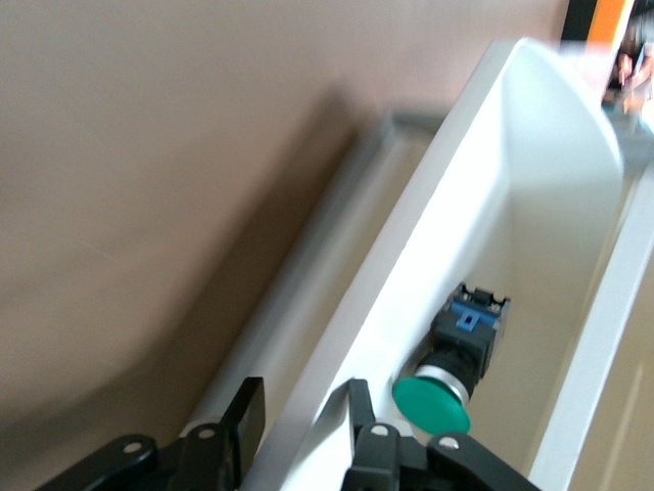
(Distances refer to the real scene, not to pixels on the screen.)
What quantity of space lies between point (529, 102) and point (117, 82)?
0.18 m

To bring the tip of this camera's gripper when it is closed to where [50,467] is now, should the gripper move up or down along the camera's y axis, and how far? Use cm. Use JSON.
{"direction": "down", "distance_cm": 2.4}

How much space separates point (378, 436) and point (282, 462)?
3.8 centimetres

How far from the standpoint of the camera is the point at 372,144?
0.789ft

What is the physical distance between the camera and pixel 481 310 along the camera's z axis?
0.702 feet

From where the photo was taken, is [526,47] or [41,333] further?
[526,47]

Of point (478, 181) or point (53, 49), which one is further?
point (478, 181)

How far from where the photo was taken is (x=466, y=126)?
0.547ft

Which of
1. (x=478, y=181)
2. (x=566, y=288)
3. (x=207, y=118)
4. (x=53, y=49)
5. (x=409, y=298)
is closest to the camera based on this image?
(x=53, y=49)

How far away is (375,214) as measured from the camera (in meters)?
0.23

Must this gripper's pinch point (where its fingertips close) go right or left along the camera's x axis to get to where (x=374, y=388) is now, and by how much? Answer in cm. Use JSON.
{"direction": "right", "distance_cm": 3.1}

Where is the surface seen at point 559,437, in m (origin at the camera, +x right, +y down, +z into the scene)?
(0.081, 0.066, 0.139)

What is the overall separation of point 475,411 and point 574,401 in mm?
137

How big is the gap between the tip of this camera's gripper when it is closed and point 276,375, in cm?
4.5

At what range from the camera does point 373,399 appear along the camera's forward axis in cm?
18.6

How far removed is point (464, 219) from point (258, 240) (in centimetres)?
11.3

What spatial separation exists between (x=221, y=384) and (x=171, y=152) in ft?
0.40

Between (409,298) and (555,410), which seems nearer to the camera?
(555,410)

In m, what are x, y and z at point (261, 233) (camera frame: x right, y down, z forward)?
(-0.036, -0.008, 0.206)

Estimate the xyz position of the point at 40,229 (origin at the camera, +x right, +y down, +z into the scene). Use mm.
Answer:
(-93, -7, 126)

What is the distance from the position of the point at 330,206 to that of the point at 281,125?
5.8cm

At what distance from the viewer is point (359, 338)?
0.15 meters

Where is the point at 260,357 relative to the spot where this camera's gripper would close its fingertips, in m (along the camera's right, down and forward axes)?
(-0.027, -0.006, 0.044)

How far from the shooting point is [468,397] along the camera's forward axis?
7.35 inches

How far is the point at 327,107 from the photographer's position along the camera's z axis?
0.706 feet

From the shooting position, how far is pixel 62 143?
12.3 centimetres

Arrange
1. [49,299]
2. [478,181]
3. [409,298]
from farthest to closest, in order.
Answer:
[478,181], [409,298], [49,299]
